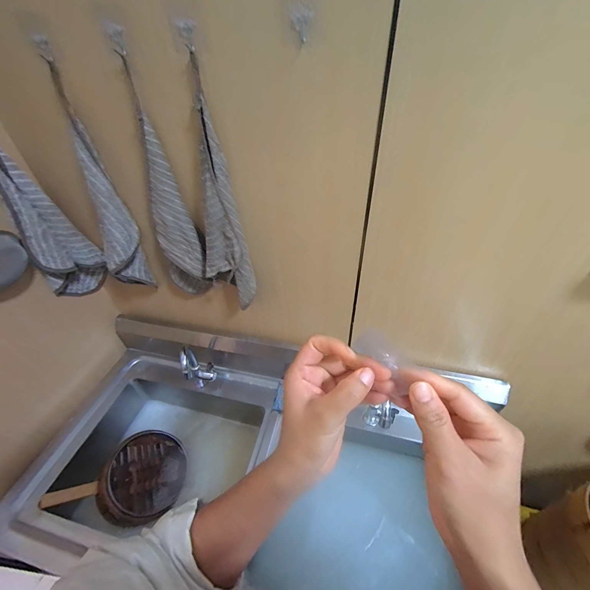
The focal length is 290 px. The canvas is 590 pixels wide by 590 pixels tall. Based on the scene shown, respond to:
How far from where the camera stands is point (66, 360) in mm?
725

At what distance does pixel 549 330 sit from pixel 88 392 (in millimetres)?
1070

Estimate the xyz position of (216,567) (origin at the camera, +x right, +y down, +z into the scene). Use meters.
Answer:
(-0.071, 0.247, 0.260)

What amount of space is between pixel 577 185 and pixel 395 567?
726mm

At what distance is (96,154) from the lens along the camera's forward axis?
0.505 metres

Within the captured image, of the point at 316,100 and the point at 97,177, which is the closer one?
the point at 316,100

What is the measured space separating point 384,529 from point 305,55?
844mm

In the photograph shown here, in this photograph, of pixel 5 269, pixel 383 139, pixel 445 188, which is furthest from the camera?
pixel 5 269

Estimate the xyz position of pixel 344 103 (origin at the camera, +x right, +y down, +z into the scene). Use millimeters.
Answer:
(66, -258, 387)

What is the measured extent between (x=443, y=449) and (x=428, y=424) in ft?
0.054

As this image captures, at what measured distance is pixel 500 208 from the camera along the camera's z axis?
0.438m

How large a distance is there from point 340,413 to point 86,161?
54.5 centimetres

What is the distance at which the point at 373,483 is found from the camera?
64.8cm

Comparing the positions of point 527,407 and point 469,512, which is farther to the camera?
point 527,407

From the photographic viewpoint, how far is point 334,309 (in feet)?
2.039

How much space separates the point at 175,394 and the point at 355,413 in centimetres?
50.8

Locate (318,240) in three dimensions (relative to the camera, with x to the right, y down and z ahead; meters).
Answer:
(0.044, -0.101, 0.533)

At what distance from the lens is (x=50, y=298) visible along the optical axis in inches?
25.61

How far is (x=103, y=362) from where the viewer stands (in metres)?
0.802

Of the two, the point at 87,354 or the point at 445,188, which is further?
the point at 87,354

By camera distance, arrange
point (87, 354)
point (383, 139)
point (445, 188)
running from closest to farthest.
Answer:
point (383, 139)
point (445, 188)
point (87, 354)

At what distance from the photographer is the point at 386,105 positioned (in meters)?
0.369

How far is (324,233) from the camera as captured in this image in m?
0.522
